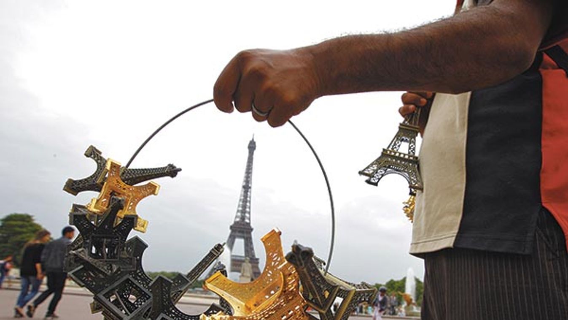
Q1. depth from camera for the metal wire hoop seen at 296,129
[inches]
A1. 25

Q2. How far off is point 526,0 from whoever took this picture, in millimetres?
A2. 482

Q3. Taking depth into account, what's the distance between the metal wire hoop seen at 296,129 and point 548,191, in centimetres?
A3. 23

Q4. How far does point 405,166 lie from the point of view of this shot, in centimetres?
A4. 68

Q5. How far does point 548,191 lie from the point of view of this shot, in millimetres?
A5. 520

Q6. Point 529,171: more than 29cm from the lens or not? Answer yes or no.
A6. yes

